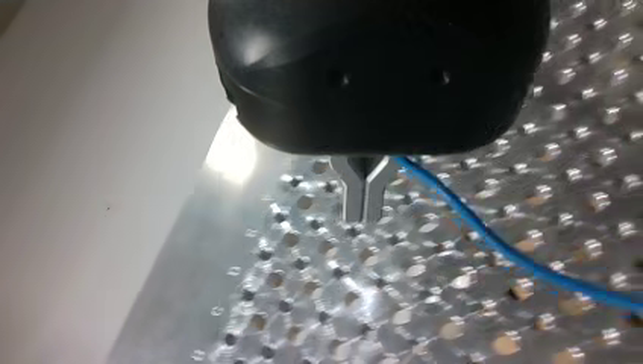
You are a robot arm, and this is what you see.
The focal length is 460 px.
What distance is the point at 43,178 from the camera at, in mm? Roughly 298 mm from the viewpoint.
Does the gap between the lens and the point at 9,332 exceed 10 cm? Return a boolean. true
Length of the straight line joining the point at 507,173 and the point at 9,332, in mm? It comes to 259 mm.
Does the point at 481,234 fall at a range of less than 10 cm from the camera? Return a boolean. false
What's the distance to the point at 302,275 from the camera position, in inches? It's 7.8 in away.
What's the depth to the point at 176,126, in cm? Somewhere near 27.6 cm.
